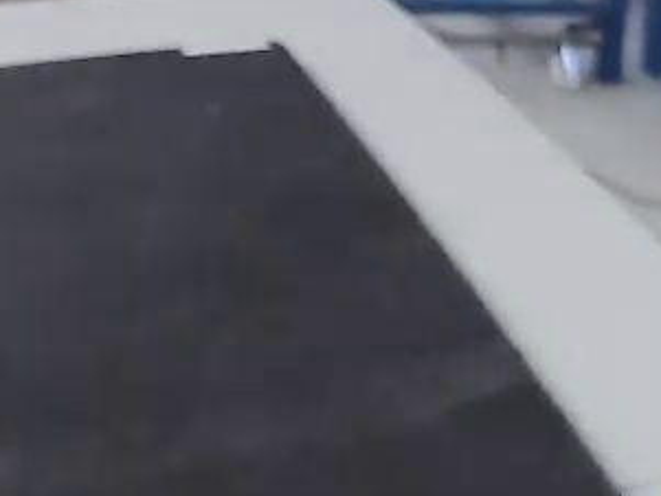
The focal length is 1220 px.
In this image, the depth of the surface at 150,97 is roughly 80 cm.
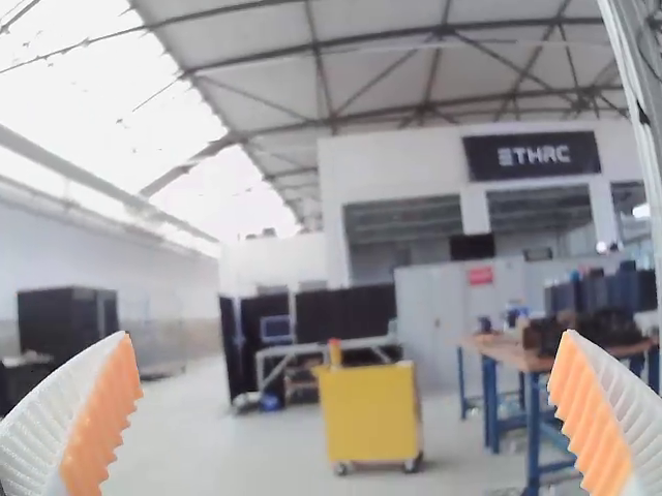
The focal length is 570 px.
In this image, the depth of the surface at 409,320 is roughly 514 cm.
